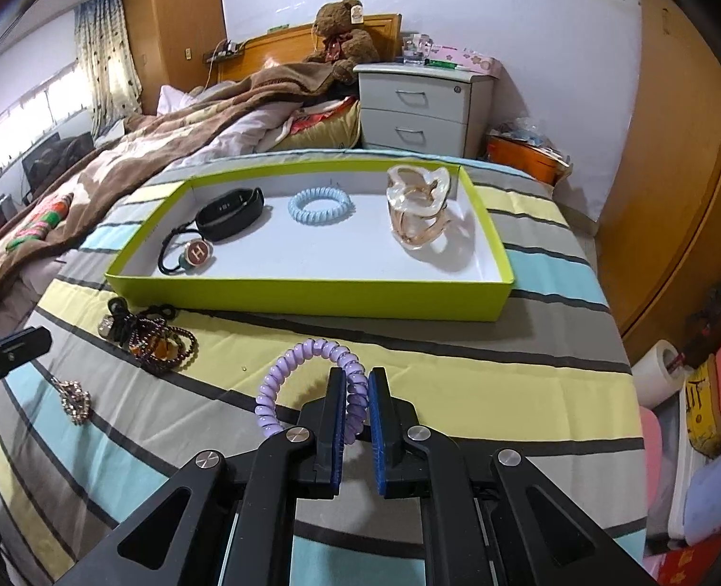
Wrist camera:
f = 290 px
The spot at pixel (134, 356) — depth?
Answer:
That's 15.0 cm.
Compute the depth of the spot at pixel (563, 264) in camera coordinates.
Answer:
19.4 cm.
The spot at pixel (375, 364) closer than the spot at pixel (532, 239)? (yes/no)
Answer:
Yes
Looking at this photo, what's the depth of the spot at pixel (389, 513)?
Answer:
9.7 cm.
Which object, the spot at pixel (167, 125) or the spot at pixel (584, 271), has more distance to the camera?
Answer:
The spot at pixel (167, 125) sits farther back.
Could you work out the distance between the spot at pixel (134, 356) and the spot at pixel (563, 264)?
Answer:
It's about 32.4 cm.
